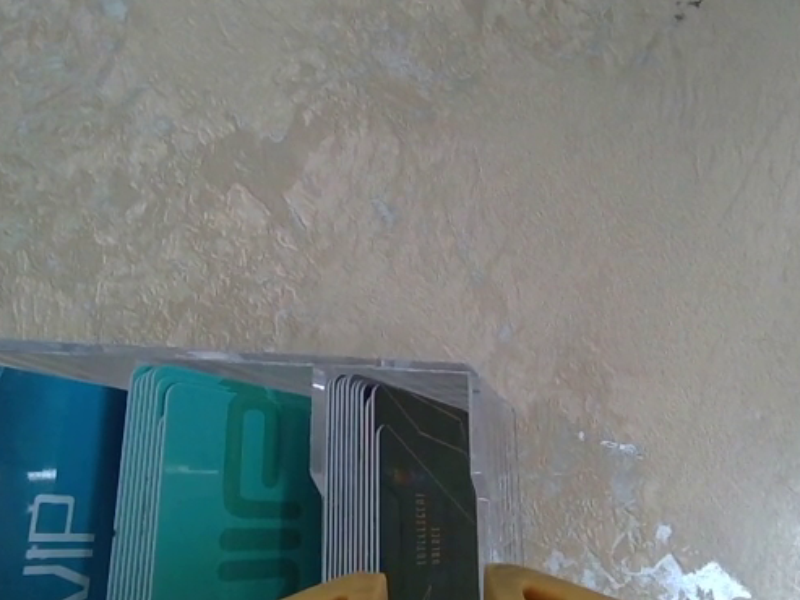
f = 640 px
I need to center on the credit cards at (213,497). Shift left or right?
left
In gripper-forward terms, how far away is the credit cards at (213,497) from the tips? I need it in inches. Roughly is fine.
around 1 inch
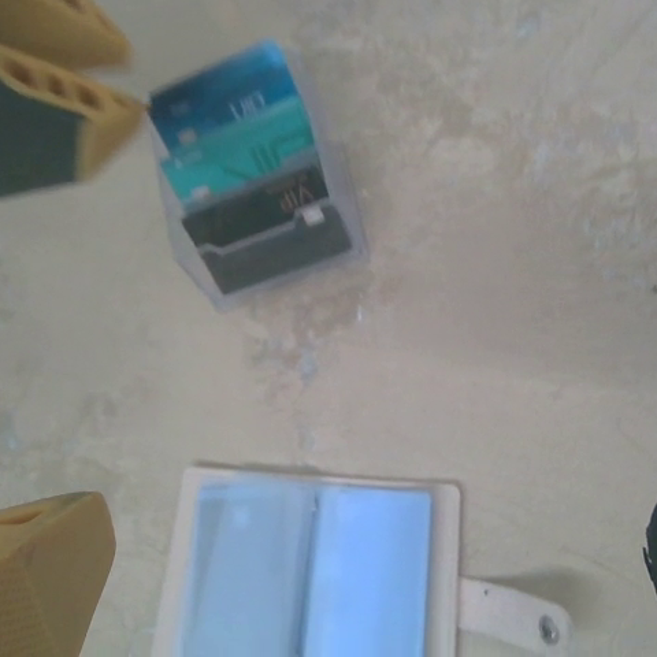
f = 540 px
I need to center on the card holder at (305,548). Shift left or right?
left
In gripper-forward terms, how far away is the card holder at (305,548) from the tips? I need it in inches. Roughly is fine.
around 5 inches
